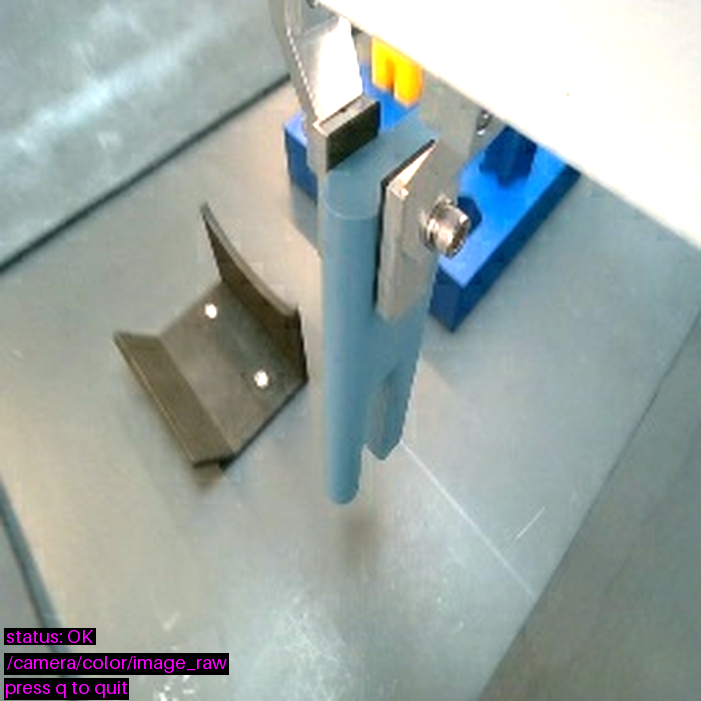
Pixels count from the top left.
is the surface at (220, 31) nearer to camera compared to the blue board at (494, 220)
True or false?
false
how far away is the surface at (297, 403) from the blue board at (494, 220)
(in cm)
20.7
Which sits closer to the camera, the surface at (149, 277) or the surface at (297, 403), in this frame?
surface at (297, 403)
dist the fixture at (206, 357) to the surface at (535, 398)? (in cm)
27.8
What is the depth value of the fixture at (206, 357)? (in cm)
37.0
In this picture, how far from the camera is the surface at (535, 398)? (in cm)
35.3
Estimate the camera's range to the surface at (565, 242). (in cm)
42.6
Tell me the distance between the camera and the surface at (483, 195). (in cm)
38.5
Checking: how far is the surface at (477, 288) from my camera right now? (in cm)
37.5
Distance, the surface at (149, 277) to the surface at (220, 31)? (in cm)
25.9
